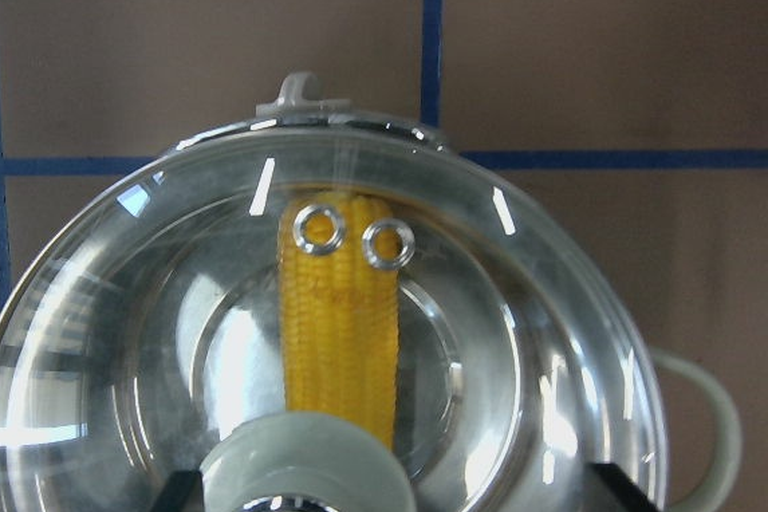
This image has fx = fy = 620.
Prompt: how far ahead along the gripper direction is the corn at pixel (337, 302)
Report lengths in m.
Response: Roughly 0.090 m ahead of the tips.

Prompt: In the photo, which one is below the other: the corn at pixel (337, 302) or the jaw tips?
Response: The jaw tips appear below the corn at pixel (337, 302) in the photo.

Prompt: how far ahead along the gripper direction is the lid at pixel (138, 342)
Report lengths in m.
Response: Roughly 0.115 m ahead of the tips.

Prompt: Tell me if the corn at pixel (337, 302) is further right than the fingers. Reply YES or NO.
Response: NO.

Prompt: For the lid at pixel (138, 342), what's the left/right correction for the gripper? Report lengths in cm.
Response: Just about 10.2 cm to the left.

